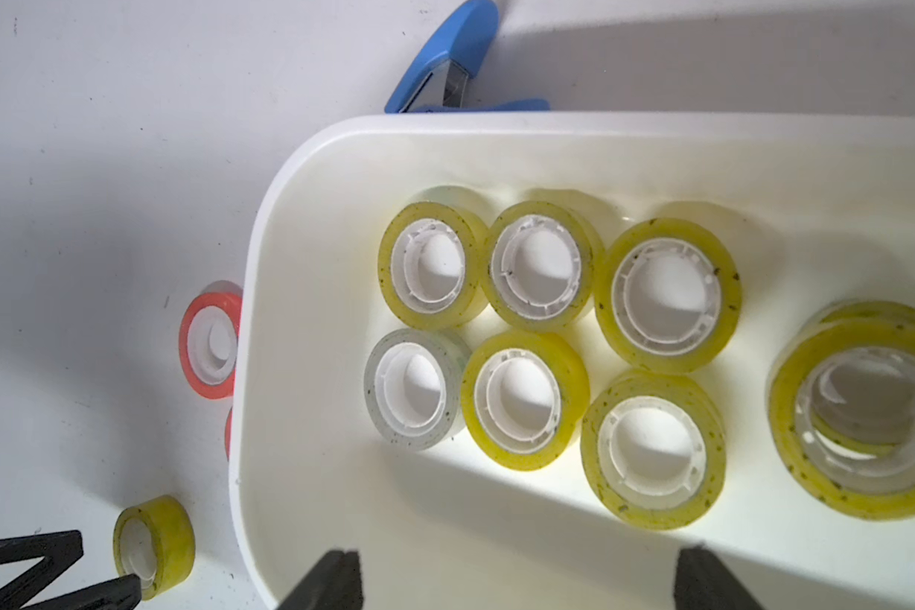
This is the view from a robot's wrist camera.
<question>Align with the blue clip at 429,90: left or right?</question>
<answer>left</answer>
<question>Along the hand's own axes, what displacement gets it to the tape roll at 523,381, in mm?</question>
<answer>right by 4 millimeters, down by 36 millimeters, forward by 106 millimeters</answer>
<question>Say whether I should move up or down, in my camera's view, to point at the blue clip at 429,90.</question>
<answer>up</answer>
